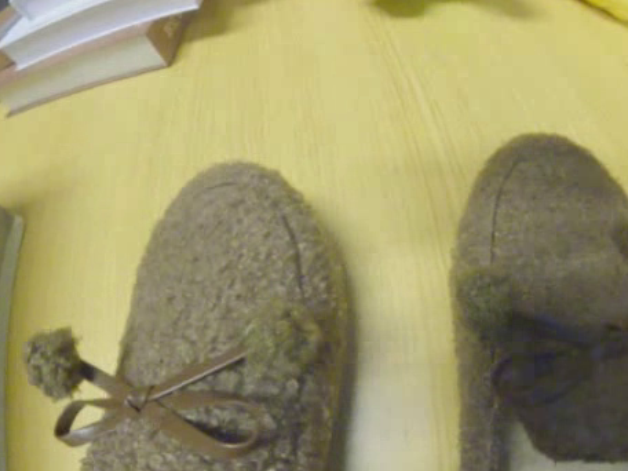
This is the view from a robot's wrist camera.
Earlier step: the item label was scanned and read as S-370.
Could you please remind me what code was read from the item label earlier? The item label was read as S-370.
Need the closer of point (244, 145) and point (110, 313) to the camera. point (110, 313)
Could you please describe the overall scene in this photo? A pair of fuzzy brown slippers rests on a pale yellowish wooden surface, with bows and pom-poms decorating them. A stack of books is partly visible in the upper left, and a few other items are cut off at the edges of the view.
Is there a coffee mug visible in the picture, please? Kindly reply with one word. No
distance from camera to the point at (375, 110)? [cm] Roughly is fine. 25
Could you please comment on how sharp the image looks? Somewhat soft and blurry.
